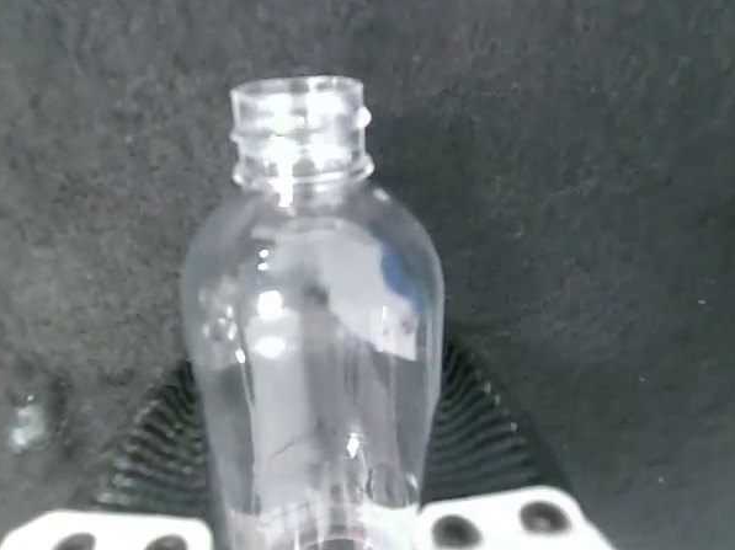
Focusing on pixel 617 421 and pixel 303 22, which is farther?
pixel 617 421

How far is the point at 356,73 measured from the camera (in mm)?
102

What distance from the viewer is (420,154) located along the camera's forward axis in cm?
10.9

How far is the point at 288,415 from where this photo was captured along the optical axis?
101 mm

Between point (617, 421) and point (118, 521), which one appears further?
point (617, 421)

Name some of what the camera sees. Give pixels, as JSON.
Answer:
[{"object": "topless clear bottle", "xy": [308, 313]}]

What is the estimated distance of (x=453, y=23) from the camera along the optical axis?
9.9 cm

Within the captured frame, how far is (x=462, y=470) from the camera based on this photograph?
0.09 meters

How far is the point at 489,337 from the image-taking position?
127mm

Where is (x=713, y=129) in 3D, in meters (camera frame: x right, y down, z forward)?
(0.066, -0.028, 0.108)

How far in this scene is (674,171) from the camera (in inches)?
4.37

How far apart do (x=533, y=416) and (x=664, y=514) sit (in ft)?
0.16

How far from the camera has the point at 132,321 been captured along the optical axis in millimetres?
120

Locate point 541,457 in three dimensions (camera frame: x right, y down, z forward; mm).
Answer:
(28, 29, 91)

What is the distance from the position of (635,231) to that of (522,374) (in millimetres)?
40

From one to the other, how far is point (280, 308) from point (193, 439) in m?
0.03

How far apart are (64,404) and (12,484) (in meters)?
0.03

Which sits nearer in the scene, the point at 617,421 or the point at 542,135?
the point at 542,135
